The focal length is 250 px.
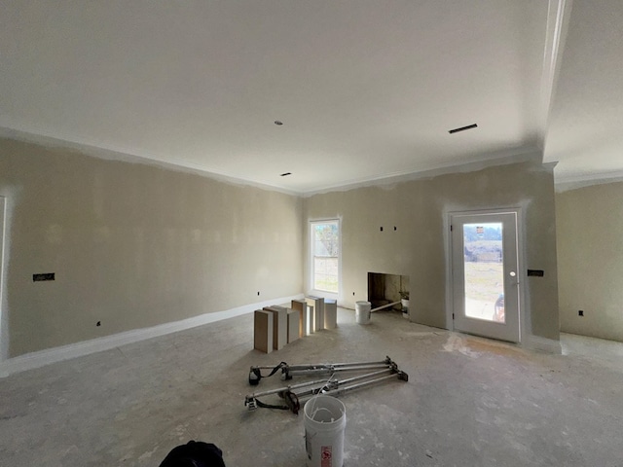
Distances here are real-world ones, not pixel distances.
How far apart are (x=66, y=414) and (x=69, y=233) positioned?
223cm

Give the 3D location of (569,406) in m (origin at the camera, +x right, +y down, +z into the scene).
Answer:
(2.38, 1.59, 2.31)

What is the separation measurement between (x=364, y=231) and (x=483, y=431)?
12.7 feet

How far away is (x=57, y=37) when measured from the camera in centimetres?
169

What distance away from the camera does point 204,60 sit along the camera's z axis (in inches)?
74.9

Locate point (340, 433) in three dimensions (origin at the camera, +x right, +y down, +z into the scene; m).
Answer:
(0.19, 1.29, 1.61)

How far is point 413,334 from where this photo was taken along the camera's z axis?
13.5 feet

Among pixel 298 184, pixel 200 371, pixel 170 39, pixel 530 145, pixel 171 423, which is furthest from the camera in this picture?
pixel 298 184

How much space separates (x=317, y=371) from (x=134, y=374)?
6.89ft

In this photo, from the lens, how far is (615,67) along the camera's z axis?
63.4 inches

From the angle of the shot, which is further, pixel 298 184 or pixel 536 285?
pixel 298 184

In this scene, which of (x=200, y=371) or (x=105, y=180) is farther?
(x=105, y=180)

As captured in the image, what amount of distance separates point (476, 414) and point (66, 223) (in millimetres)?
5114

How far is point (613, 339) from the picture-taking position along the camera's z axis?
3.94 meters

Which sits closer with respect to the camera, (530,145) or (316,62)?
(316,62)

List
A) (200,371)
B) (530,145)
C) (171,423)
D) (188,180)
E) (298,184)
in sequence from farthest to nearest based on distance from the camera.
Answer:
(298,184)
(188,180)
(530,145)
(200,371)
(171,423)

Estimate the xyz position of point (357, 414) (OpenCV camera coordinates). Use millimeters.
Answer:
(407, 1598, 2205)

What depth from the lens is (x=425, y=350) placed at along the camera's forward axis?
349 centimetres

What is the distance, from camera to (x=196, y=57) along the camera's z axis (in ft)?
6.15

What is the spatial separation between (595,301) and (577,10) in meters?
4.92

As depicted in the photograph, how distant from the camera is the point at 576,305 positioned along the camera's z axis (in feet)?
13.9

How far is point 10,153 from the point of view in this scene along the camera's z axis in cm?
298

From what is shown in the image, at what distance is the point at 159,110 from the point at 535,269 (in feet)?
17.1
